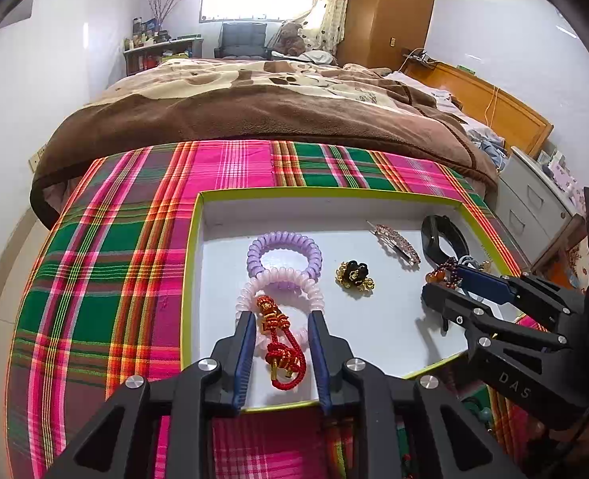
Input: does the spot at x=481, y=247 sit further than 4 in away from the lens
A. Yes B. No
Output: A
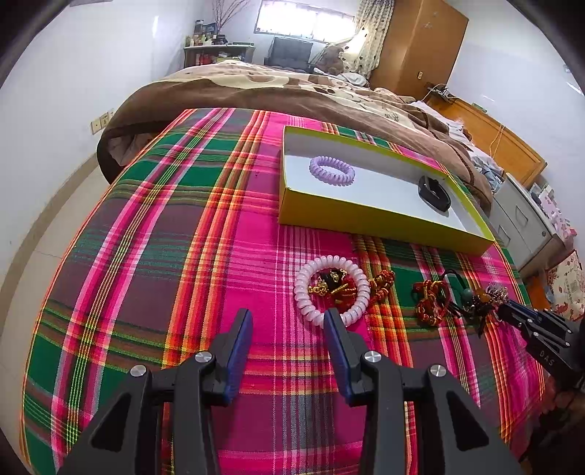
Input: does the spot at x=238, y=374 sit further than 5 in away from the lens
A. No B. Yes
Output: A
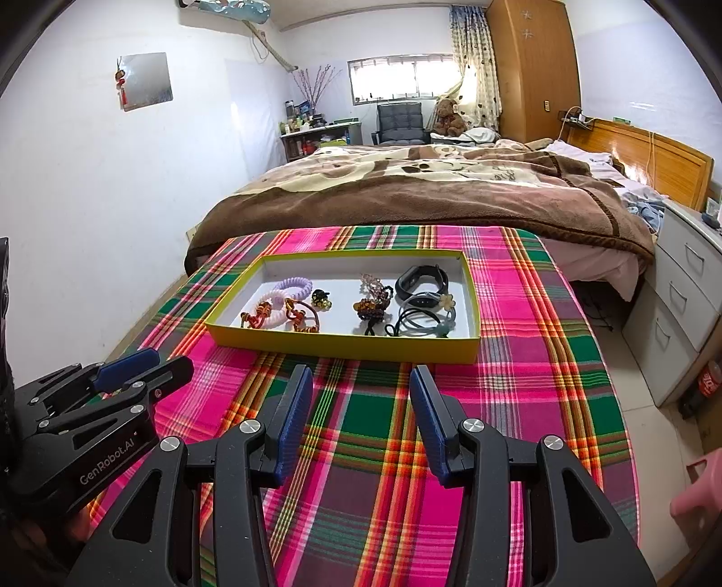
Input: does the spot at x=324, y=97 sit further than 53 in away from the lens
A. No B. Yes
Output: B
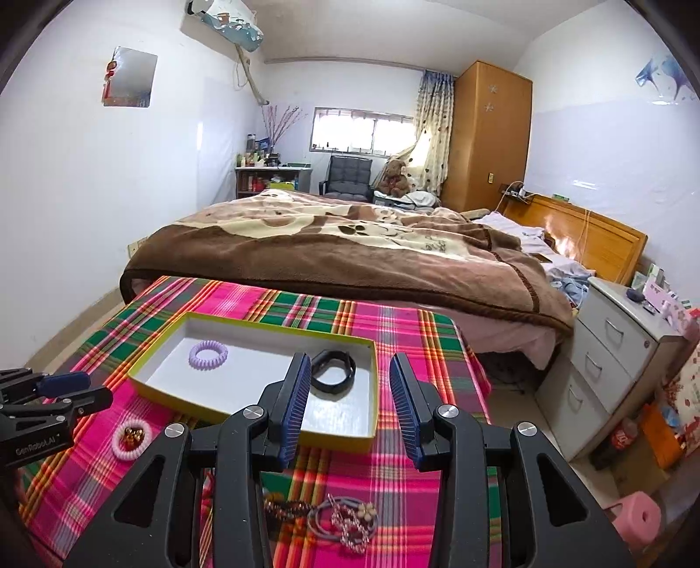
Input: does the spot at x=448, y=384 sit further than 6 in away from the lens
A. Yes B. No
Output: A
